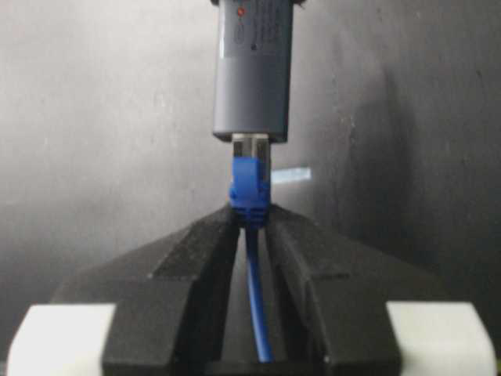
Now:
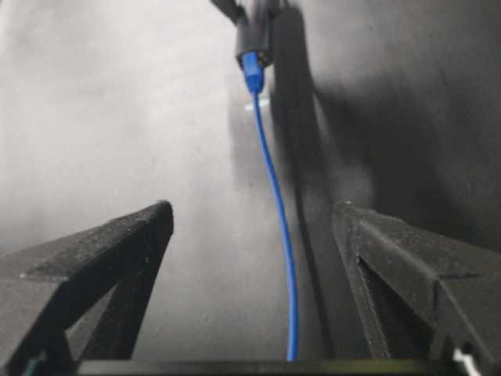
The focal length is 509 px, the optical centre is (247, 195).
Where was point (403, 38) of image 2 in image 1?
out of view
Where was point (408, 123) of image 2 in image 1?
out of view
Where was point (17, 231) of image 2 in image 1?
out of view
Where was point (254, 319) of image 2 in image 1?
out of view
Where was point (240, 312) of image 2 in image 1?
out of view
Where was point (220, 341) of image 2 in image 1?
out of view
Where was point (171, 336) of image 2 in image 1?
out of view
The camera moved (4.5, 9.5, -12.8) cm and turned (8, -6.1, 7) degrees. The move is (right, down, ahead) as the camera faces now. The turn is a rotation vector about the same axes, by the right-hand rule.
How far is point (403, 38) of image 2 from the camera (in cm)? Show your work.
In image 1: out of view, so can't triangulate
Estimated depth ~ 35.3 cm
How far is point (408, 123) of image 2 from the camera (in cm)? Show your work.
In image 1: out of view, so can't triangulate
Estimated depth ~ 31.6 cm
